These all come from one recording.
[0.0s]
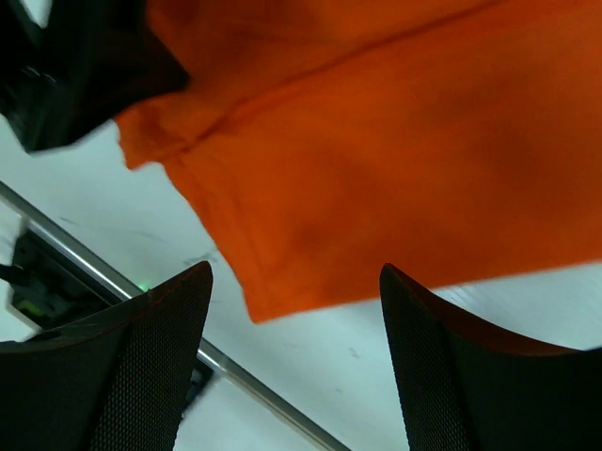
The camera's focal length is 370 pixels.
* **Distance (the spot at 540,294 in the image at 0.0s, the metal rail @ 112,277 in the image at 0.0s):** 29.9 cm
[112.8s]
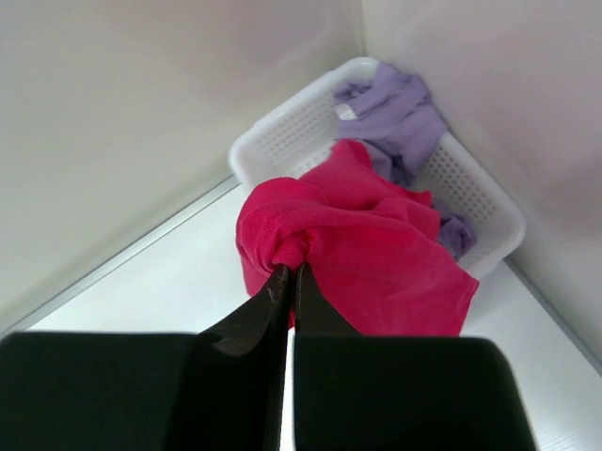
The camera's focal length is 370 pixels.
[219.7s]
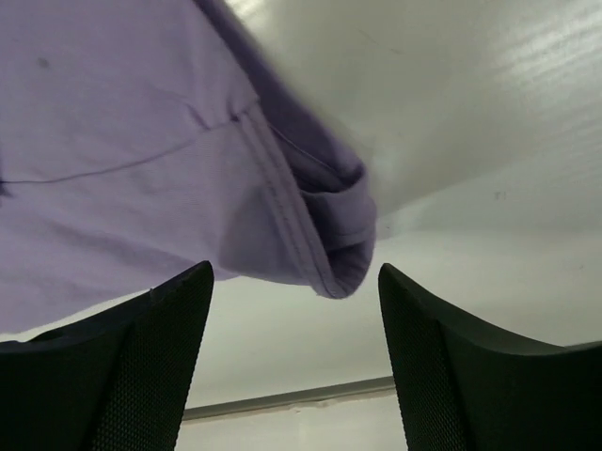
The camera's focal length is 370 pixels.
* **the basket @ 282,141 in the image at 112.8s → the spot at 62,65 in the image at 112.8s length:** 29.7 cm
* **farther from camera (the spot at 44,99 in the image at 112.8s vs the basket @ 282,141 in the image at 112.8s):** The basket @ 282,141 in the image at 112.8s
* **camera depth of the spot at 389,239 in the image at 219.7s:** 17.5 cm
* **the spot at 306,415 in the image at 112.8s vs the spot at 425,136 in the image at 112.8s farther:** The spot at 425,136 in the image at 112.8s
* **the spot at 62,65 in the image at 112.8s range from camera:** 33.7 cm
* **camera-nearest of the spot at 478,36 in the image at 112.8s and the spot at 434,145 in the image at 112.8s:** The spot at 478,36 in the image at 112.8s
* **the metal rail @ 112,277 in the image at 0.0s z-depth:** 29.6 cm
